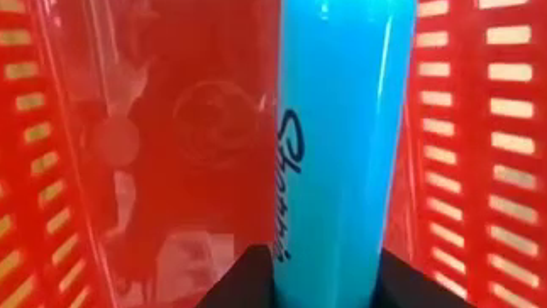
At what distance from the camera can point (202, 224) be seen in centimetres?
14.4

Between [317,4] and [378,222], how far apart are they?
33 millimetres

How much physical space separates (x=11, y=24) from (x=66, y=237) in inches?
2.05

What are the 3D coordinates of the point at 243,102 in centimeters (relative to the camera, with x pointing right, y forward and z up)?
(-0.8, 14.0, 1.3)

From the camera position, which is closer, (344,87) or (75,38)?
(344,87)

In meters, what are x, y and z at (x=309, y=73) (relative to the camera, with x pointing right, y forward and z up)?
(0.005, 0.072, 0.010)

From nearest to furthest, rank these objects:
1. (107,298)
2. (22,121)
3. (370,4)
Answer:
(370,4), (22,121), (107,298)

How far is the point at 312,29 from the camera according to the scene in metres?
0.069

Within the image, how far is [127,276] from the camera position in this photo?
144 mm

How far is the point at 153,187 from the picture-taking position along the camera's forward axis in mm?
141

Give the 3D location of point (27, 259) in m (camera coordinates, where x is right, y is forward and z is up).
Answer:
(-0.055, 0.121, -0.024)

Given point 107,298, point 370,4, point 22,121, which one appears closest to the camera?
point 370,4

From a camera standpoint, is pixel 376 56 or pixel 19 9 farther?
pixel 19 9

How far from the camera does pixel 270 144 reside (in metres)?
0.143

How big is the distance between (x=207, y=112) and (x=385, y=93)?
0.244ft

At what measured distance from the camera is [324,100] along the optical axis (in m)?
0.072

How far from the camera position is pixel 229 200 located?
0.144 m

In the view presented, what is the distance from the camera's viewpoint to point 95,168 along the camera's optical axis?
13.9 cm

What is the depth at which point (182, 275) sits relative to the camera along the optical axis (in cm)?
14.6

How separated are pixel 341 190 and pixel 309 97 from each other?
1.4 cm

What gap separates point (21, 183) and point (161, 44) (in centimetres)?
4.6

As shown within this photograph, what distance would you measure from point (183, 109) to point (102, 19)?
0.029 m

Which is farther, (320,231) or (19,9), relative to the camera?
(19,9)
